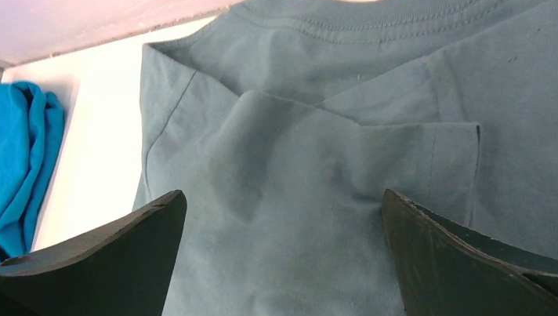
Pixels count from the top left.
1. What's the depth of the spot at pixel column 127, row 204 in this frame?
27.5 cm
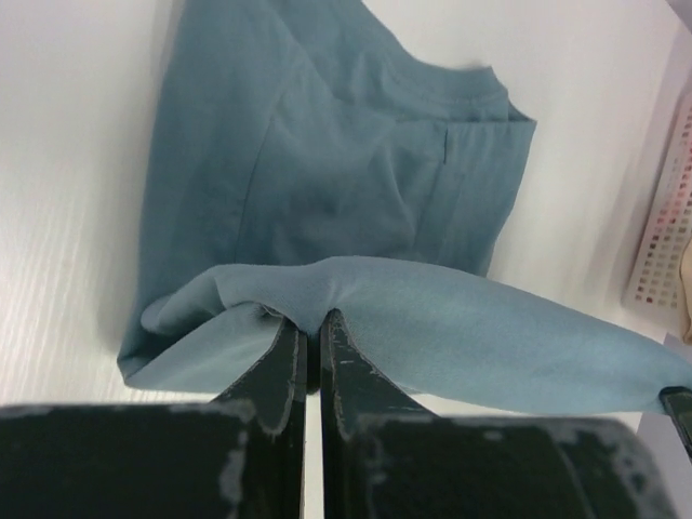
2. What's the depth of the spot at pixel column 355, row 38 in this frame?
31.3 cm
